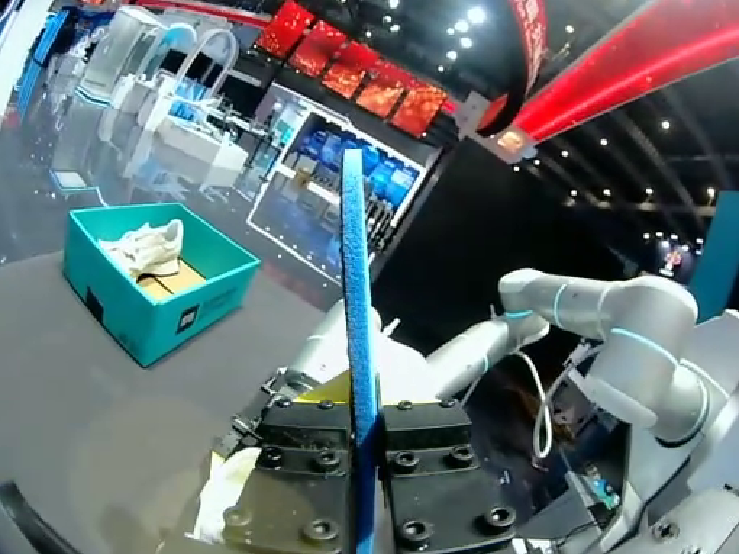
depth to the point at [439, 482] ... 0.07 m.
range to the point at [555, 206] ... 1.99 m.
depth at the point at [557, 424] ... 2.72 m.
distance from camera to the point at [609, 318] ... 0.33 m.
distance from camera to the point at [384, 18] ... 4.58 m.
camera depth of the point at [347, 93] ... 5.65 m.
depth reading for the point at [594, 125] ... 4.05 m.
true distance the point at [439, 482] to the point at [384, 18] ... 6.94 m.
